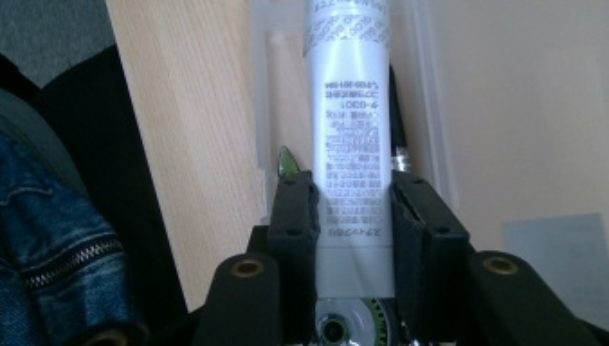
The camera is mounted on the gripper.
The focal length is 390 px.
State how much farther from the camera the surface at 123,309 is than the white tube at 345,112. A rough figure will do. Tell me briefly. 0.12 m farther.
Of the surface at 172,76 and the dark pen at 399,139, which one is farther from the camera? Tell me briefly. My answer is the surface at 172,76.
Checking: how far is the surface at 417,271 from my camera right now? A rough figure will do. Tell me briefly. Depth: 0.07 m.
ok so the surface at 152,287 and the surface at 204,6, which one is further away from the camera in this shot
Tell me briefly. The surface at 152,287 is the more distant one.
